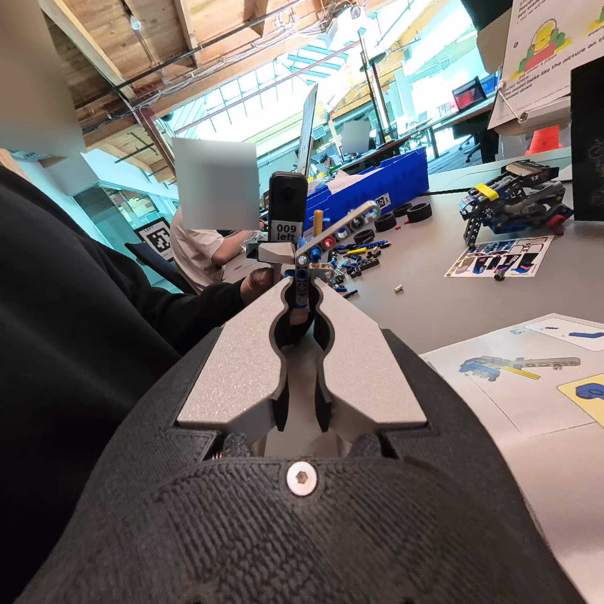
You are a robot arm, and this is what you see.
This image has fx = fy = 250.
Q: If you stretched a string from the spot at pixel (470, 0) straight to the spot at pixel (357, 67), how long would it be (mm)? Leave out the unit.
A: 4630
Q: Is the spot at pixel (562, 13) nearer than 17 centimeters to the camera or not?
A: No
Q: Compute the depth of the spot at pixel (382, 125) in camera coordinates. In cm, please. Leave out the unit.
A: 368.0
